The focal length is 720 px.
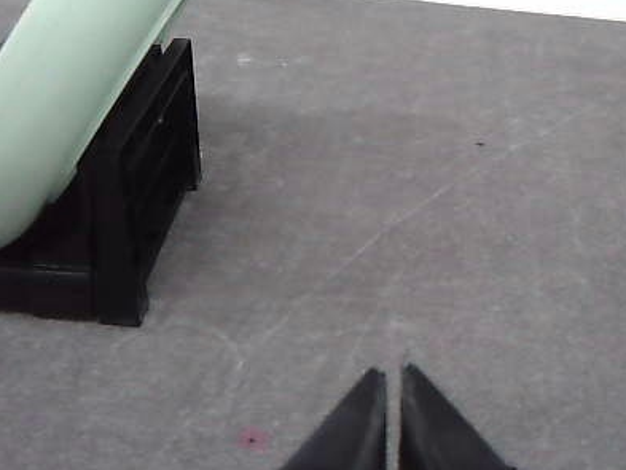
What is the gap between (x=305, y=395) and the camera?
274 mm

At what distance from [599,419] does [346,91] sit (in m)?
0.303

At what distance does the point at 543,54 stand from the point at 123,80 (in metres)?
0.440

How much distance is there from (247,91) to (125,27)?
0.272 metres

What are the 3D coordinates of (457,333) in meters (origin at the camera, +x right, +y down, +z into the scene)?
(0.062, 0.042, 0.304)

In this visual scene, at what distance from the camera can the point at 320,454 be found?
9.2cm

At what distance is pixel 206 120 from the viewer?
45.6 centimetres

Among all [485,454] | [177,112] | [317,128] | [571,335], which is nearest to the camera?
[485,454]

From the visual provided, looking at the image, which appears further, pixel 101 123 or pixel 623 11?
pixel 623 11

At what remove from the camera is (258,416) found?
0.872 ft

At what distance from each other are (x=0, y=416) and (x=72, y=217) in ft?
0.254

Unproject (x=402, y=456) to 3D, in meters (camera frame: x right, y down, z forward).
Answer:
(0.013, 0.032, 0.104)

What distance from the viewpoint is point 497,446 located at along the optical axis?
0.841 feet

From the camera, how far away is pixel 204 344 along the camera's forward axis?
0.968 feet

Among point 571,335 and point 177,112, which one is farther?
point 177,112

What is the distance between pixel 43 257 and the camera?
0.296m

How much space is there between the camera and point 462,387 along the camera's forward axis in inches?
10.97

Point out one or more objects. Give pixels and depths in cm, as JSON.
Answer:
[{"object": "green plate", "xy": [75, 64], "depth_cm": 21.7}]
